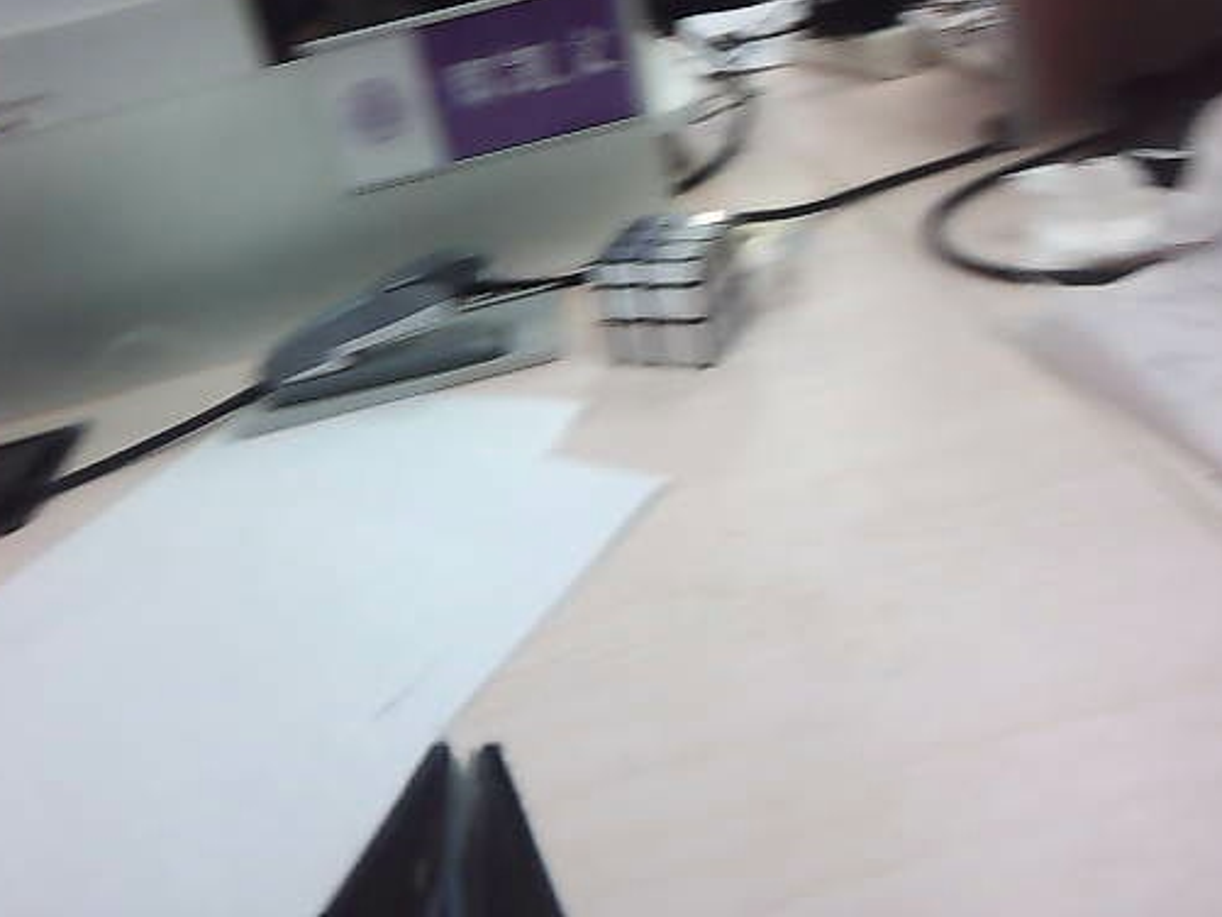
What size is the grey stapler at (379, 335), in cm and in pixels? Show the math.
Physical size ≈ 16.7 cm
Edge pixels: (268, 363), (549, 293)
Apparent size = √((549 - 268)² + (363 - 293)²) = 290 px
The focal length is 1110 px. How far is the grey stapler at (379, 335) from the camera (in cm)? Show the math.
Depth = focal length · physical size / apparent size = 1110 · 16.7 / 290 = 63.9 cm
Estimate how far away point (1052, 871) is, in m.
0.27
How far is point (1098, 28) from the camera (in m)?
0.66
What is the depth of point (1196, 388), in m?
0.42
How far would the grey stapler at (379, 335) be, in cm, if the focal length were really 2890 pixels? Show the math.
Depth = focal length · physical size / apparent size = 2890 · 16.7 / 290 = 166.4 cm
